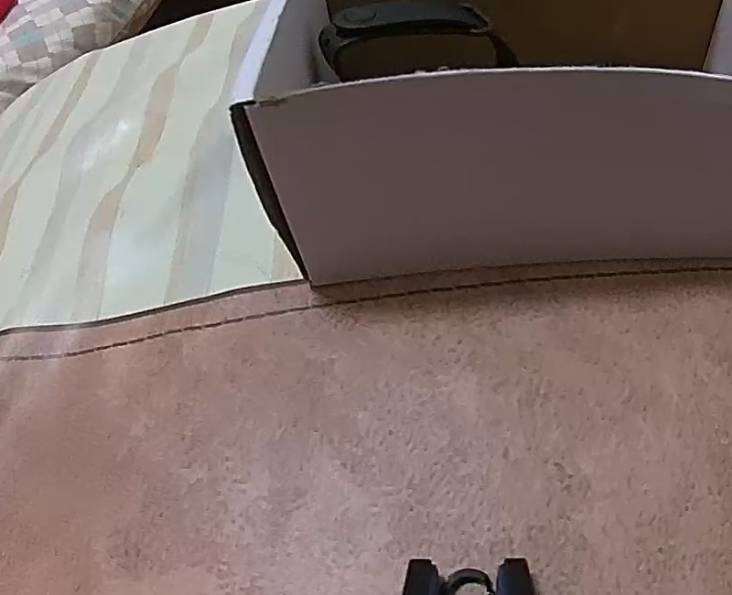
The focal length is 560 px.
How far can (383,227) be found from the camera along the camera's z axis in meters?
0.151

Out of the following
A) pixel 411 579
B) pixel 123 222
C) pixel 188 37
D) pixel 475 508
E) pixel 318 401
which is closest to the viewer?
pixel 411 579

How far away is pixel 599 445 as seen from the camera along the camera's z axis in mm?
128

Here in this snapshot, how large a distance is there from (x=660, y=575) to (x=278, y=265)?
5.63 inches

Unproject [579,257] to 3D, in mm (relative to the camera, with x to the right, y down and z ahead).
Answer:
(62, -14, 159)

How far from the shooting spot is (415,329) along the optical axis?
157 mm

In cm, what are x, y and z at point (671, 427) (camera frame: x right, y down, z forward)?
(7.9, 3.1, 12.7)

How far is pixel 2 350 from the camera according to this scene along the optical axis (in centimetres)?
18.5

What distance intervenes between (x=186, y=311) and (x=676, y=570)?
16.1cm

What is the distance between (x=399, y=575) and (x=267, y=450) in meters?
0.048

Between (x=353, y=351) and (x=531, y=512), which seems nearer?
(x=531, y=512)

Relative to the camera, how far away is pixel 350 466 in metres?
0.137

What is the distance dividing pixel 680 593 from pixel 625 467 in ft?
0.115

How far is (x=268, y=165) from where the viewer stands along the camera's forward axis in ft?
0.433

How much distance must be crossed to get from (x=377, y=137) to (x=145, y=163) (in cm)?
14.7

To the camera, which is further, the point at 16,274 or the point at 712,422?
the point at 16,274

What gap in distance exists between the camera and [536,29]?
212mm

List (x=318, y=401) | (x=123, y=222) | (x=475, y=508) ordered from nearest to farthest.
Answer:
(x=475, y=508) < (x=318, y=401) < (x=123, y=222)

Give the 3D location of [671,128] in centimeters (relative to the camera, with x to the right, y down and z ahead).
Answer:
(7.0, -4.5, 11.7)

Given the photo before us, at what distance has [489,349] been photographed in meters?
0.150

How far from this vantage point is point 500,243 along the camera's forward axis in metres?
0.156

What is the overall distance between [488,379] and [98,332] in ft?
0.431

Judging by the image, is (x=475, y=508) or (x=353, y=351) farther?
(x=353, y=351)
